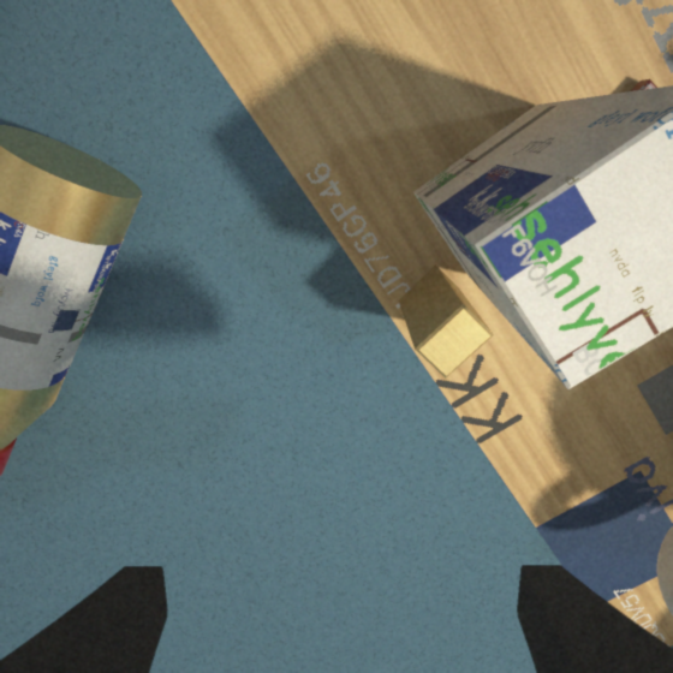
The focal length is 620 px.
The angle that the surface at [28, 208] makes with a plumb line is 84 degrees.
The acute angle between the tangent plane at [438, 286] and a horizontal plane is 90 degrees.
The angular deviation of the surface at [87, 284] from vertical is 23 degrees.
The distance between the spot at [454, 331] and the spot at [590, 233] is 5.9 cm.
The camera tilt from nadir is 18 degrees.
